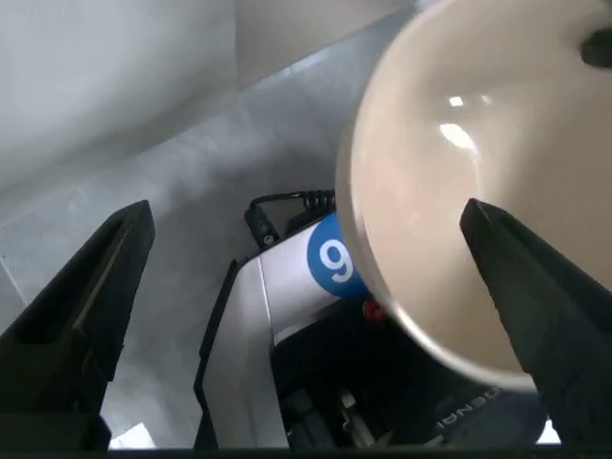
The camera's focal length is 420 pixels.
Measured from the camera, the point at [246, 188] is 670 mm away.
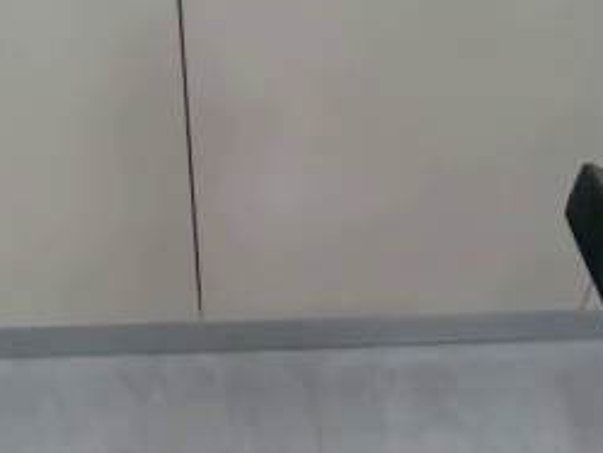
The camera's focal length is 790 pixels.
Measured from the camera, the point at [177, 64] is 564 mm away.
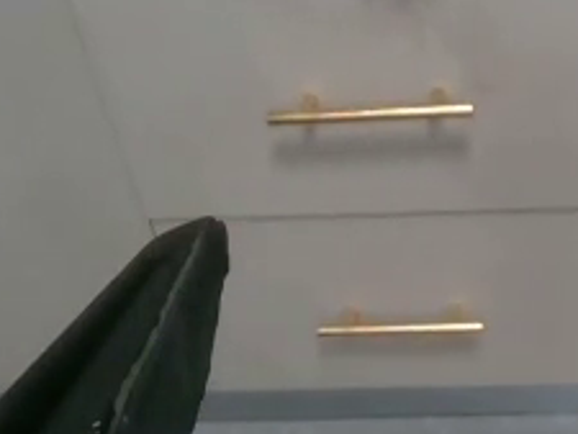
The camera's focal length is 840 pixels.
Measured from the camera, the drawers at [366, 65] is 558 mm away.
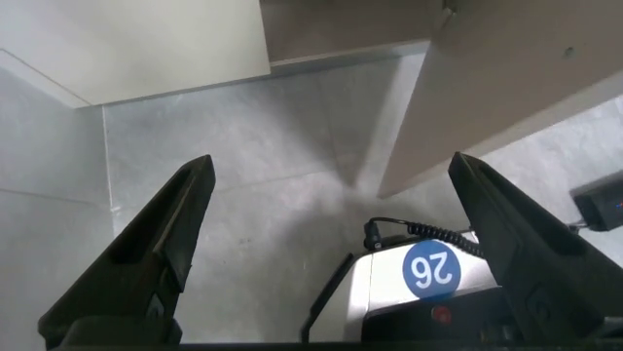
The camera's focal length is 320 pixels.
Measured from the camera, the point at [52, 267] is 516 mm away.
